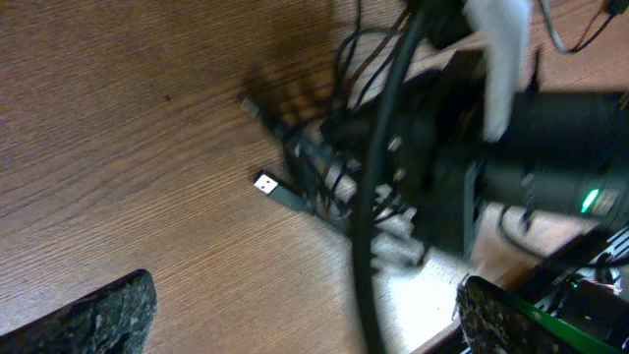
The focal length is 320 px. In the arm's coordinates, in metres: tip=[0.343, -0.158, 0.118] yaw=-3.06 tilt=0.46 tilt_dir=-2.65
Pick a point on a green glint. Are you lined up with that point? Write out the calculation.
Green glint: at (593, 195)
Where the gripper would land: (232, 177)
Gap right in the picture ~ 0.109 m
Gap up in the picture ~ 0.021 m (as if seen from straight overhead; perspective puts the point's pixel below the landing spot)
Picture right, in the arm's axes = (cos(yaw), sin(yaw)) = (cos(-3.06), sin(-3.06)) = (-0.997, -0.082)
Picture up, in the arm's axes = (-sin(yaw), cos(yaw)) = (0.082, -0.997)
Move = gap right * picture right + gap up * picture up = 0.109 * (-0.997, -0.082) + 0.021 * (0.082, -0.997) = (-0.107, -0.030) m
Goal = tip + move = (0.343, -0.158) + (-0.107, -0.030) = (0.236, -0.188) m
Distance to move = sqrt((-0.107)**2 + (-0.030)**2) = 0.111 m
Lined up (within 0.02 m)? 0.111 >= 0.02, so no
